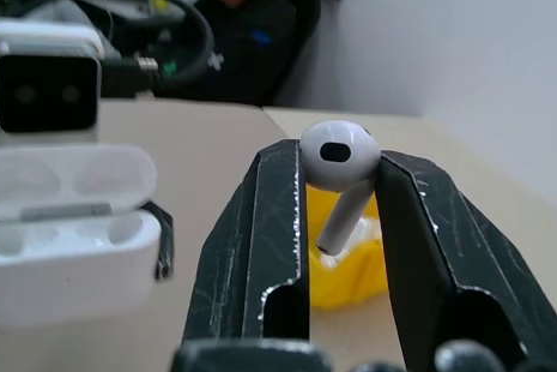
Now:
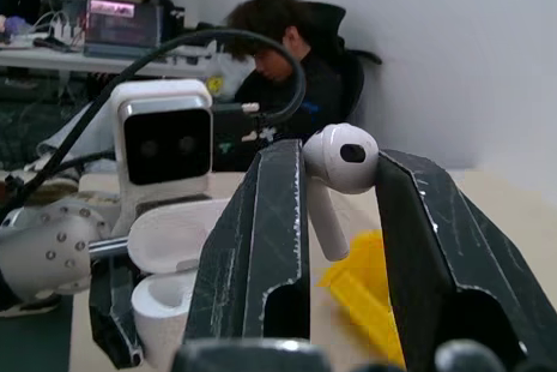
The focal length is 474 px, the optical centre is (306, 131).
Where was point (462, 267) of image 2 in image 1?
on the gripper
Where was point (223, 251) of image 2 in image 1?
on the gripper
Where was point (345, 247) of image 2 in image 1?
moved
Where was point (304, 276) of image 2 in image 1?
on the gripper
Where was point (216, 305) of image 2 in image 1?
on the gripper
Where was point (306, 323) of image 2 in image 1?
on the gripper
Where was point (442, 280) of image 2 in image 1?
on the gripper
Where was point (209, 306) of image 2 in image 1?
on the gripper
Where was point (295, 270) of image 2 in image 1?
on the gripper
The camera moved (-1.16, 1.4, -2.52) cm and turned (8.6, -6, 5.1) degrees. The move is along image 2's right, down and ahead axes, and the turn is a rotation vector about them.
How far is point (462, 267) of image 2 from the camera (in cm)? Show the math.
Same point in image 1: it moves with the camera, so can't triangulate
Depth ~ 6.2 cm
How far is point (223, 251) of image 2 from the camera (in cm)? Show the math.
Same point in image 1: it moves with the camera, so can't triangulate
Depth ~ 6.5 cm
